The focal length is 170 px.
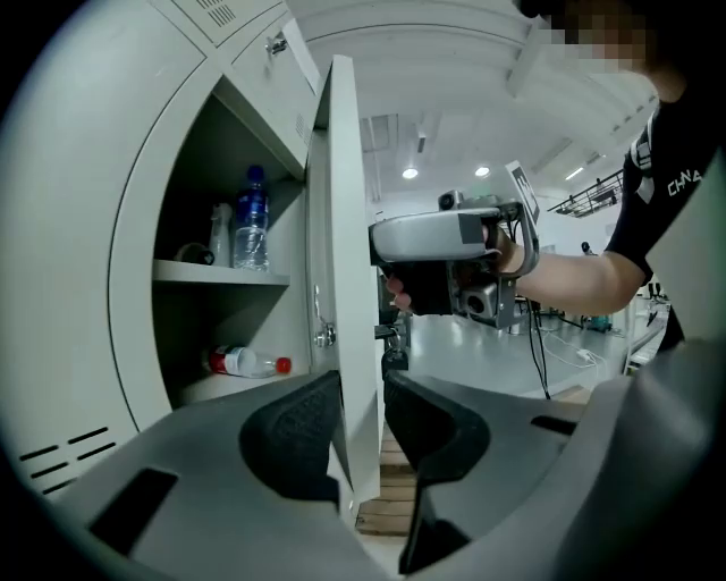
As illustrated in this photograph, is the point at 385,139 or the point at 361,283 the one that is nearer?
the point at 361,283

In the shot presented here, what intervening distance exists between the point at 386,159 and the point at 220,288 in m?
6.25

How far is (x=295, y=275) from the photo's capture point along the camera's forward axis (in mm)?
353

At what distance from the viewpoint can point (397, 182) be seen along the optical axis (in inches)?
216.41

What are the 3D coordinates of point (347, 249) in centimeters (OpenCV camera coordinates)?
(-0.8, -2.2, 9.2)

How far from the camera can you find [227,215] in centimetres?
33.6

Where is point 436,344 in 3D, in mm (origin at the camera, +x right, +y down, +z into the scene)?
(1188, 898, 2586)

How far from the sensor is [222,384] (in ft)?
0.84

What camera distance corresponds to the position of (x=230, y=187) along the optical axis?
0.32 meters

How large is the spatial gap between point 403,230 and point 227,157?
377mm

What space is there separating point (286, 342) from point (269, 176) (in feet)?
1.24

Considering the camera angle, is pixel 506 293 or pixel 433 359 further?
pixel 433 359

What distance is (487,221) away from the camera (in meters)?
0.10

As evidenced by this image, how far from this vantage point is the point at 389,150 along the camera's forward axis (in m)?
4.43

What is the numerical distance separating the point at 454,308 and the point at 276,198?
1.391ft

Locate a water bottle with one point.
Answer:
(251, 232)

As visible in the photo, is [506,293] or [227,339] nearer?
[506,293]

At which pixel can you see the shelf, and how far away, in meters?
[214,272], 0.133 meters

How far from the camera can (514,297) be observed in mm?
122
